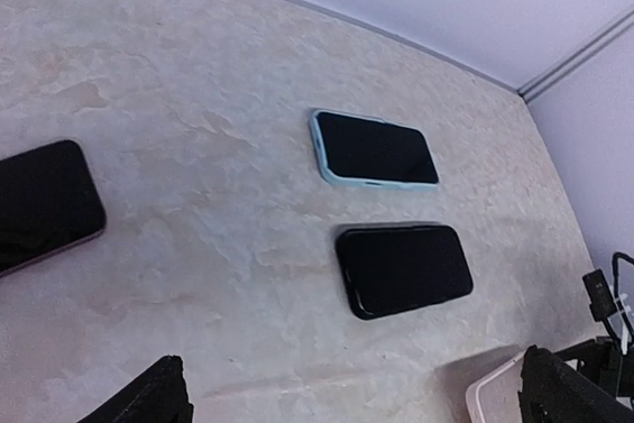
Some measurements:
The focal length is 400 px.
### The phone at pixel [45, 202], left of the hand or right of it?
Measured against the claw, the phone at pixel [45, 202] lies left.

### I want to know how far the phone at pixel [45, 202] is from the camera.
Relative to the camera, the phone at pixel [45, 202] sits at a depth of 192 mm.

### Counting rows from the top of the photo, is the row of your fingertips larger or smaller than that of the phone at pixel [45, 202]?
The row number is larger for the fingertips.

